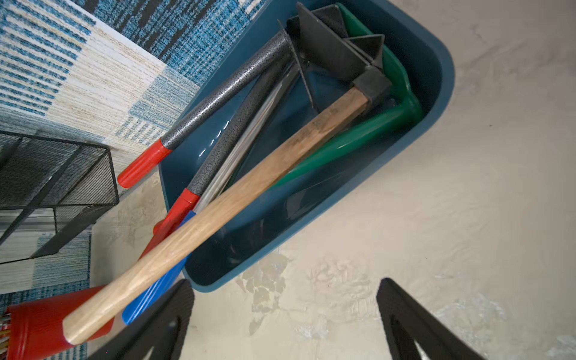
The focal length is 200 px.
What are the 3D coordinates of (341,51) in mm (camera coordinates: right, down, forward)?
(62, -130, 222)

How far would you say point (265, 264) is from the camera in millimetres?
291

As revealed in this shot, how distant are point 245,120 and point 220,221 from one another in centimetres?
12.8

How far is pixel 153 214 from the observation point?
0.463 meters

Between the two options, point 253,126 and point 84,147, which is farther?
point 84,147

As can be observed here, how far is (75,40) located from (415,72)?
407 mm

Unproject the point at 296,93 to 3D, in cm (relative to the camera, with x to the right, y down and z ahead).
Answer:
(1.7, -11.7, 30.0)

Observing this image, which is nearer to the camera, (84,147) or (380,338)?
(380,338)

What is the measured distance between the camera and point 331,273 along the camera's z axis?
24.2cm

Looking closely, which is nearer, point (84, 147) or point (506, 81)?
point (506, 81)

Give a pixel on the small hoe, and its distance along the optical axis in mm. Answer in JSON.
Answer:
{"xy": [225, 91], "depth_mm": 275}

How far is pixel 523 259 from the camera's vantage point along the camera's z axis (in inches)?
6.56

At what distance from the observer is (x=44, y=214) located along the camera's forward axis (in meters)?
0.554

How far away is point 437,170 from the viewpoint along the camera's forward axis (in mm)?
205

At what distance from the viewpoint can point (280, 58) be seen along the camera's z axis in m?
0.272

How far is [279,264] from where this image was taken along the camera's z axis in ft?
0.919

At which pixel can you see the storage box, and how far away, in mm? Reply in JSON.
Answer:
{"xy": [436, 103], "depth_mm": 152}

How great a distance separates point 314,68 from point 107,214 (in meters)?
0.687

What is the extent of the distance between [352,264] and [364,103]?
0.546ft
